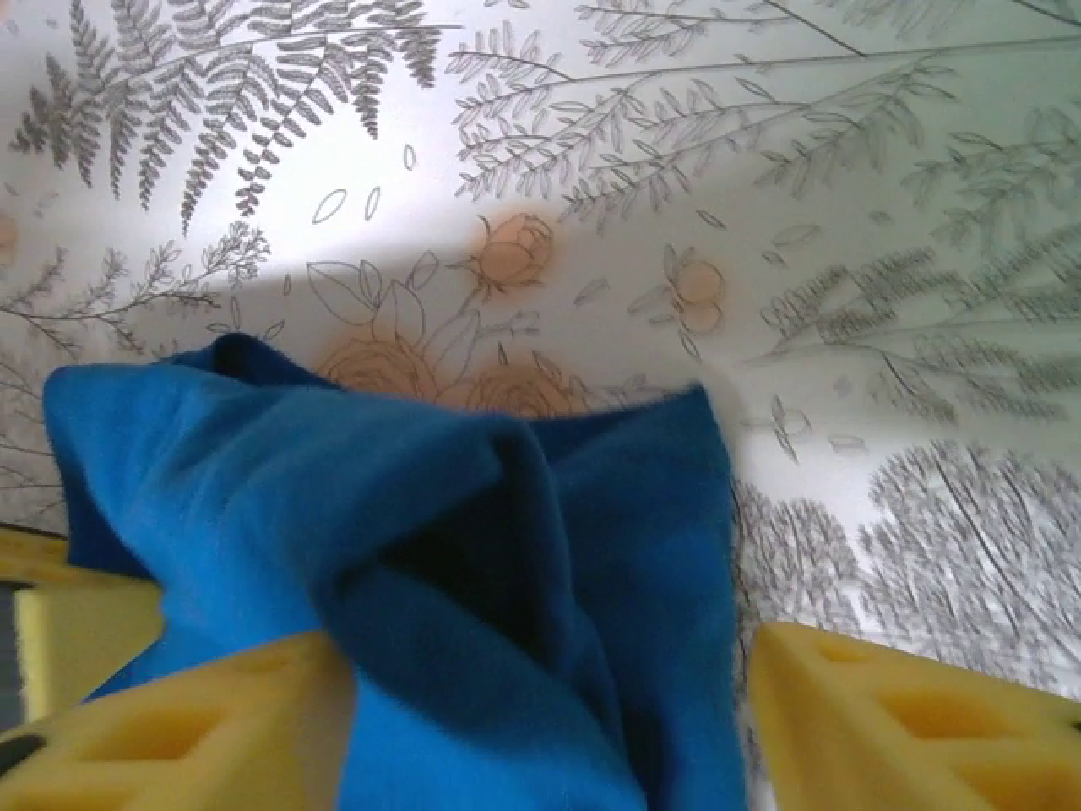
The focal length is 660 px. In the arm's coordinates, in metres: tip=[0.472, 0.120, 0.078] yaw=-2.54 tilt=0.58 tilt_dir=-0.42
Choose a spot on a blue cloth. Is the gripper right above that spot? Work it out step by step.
Blue cloth: at (610, 609)
Going straight down, the gripper lands at: (606, 602)
Error right in the picture ~ 0.001 m
Error up in the picture ~ -0.002 m
Picture right, in the arm's axes = (cos(yaw), sin(yaw)) = (cos(-2.54), sin(-2.54)) = (-0.824, -0.566)
Picture up, in the arm's axes = (-sin(yaw), cos(yaw)) = (0.566, -0.824)
Move = error right * picture right + error up * picture up = 0.001 * (-0.824, -0.566) + (-0.002) * (0.566, -0.824) = (-0.002, 0.001) m
Goal = tip + move = (0.472, 0.120) + (-0.002, 0.001) = (0.470, 0.121) m
Length of the move = sqrt((-0.002)**2 + 0.001**2) = 0.002 m
Lined up (within 0.02 m)? 0.002 < 0.02, so yes
